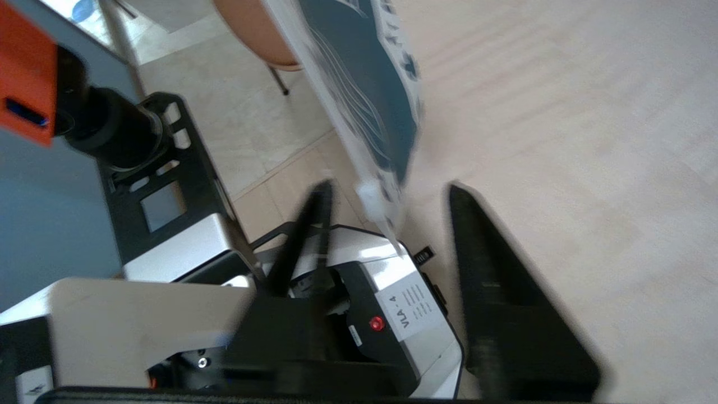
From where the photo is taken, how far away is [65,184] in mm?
879

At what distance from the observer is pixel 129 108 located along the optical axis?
45.4cm

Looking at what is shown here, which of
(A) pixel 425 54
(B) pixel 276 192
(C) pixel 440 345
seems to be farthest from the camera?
(B) pixel 276 192

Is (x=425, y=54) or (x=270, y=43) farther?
(x=270, y=43)

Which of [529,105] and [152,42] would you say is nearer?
[529,105]

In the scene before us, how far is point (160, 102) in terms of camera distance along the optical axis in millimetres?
538

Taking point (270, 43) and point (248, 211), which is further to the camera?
point (248, 211)

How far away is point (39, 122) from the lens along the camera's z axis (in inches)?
14.35

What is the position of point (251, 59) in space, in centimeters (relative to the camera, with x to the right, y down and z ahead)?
(-43.4, -55.3, 143.9)

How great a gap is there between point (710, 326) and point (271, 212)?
113.2 centimetres

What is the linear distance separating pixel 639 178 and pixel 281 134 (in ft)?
3.890

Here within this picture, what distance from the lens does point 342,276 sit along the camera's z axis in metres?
0.779

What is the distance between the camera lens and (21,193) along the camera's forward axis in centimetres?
79.9

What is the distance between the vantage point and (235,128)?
1.362m

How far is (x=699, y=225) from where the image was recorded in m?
0.177

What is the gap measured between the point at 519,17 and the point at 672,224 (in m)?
0.155

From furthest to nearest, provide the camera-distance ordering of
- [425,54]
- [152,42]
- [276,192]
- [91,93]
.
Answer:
1. [152,42]
2. [276,192]
3. [91,93]
4. [425,54]

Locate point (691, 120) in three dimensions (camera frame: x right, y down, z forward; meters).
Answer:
(0.178, -0.041, 0.191)

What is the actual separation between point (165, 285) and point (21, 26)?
27.4cm

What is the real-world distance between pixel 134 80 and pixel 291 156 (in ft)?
3.028

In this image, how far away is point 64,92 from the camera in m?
0.364

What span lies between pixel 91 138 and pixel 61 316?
30.5 cm

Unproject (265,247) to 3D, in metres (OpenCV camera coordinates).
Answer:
(-0.236, 0.124, 0.892)
